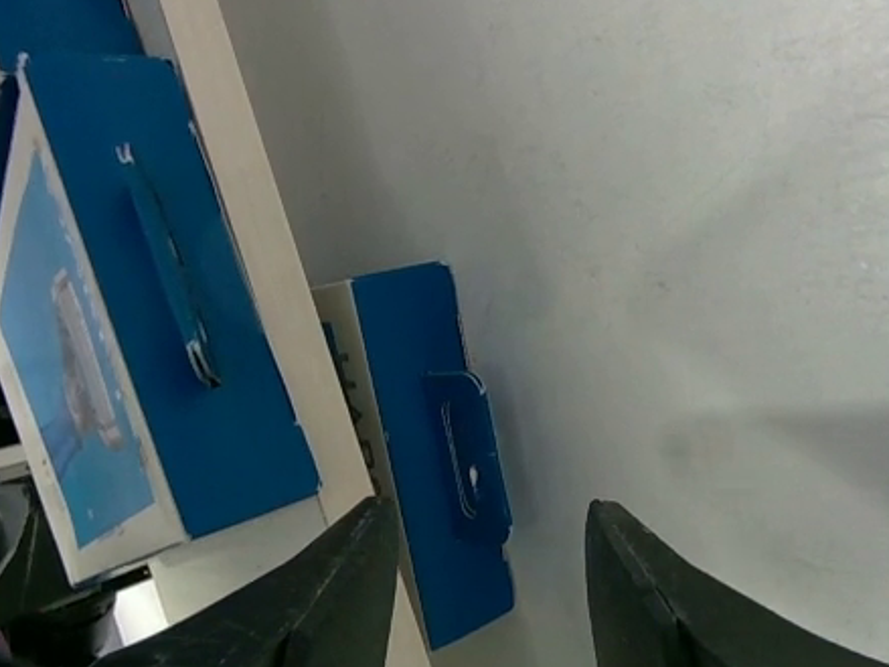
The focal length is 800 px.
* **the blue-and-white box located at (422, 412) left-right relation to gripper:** Left.
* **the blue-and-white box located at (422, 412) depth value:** 23.3 centimeters.
